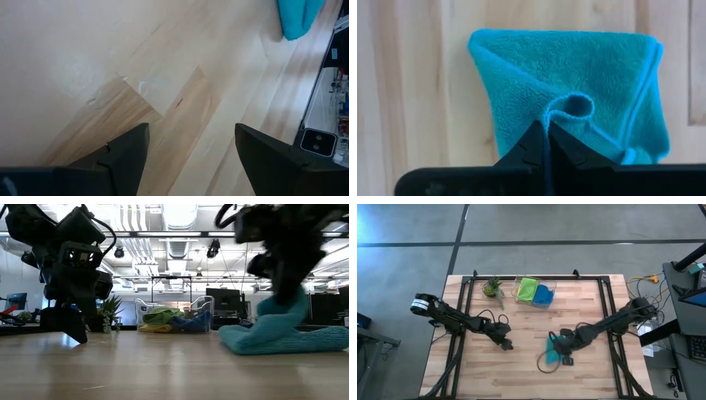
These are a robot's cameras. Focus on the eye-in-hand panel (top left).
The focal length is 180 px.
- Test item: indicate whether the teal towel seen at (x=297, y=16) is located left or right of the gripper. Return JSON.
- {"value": "right"}
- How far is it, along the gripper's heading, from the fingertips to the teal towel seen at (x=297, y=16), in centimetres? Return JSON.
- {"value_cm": 12.7}
